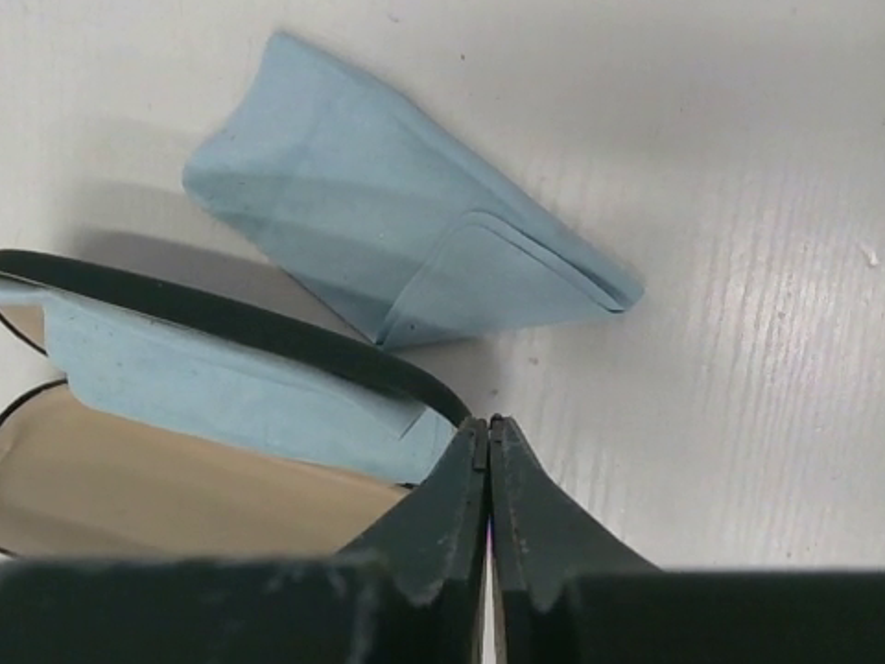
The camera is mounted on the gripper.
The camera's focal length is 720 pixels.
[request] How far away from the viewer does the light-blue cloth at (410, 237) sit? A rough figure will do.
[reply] 22cm
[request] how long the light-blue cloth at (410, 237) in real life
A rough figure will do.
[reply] 11cm
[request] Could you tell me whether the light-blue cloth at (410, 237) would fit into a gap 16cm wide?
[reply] Yes
